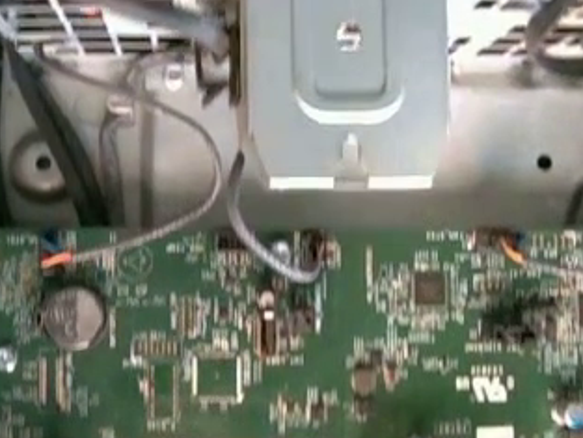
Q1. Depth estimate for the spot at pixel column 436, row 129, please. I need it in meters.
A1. 0.181

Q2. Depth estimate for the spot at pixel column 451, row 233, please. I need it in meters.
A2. 0.266

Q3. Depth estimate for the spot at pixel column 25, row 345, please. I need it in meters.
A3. 0.244

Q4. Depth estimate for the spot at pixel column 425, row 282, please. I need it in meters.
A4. 0.264

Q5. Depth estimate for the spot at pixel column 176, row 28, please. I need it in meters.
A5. 0.171

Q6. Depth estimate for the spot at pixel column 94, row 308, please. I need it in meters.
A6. 0.243

